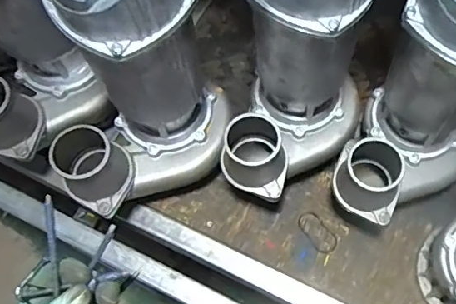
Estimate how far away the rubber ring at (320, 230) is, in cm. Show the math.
Edges: (302, 214), (333, 250)
Physical span ~ 7.3 cm
Span in pixels = sqrt((333 - 302)**2 + (250 - 214)**2) = 48 px
Focal length ~ 470 px
Depth = focal length * physical span / span in pixels = 470 * 7.3 / 48 = 71.5 cm
